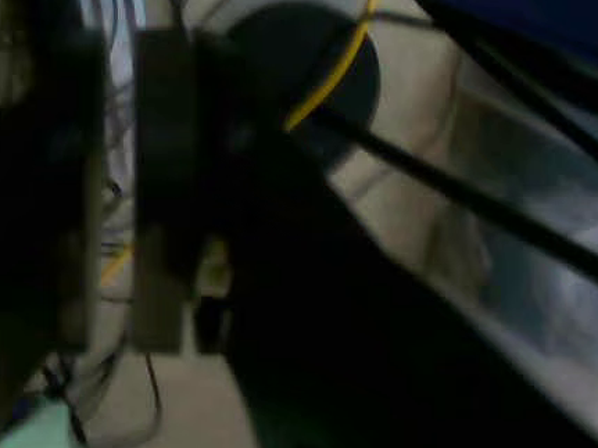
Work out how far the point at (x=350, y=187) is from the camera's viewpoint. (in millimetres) 966 millimetres.
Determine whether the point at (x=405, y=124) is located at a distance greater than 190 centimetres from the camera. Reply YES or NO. NO.
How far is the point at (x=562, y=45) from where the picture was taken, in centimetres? 15 centimetres.
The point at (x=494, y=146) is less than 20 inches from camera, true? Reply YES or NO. NO.
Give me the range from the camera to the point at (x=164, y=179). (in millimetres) 91 millimetres.
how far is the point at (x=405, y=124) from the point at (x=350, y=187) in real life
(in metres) 0.10 metres.
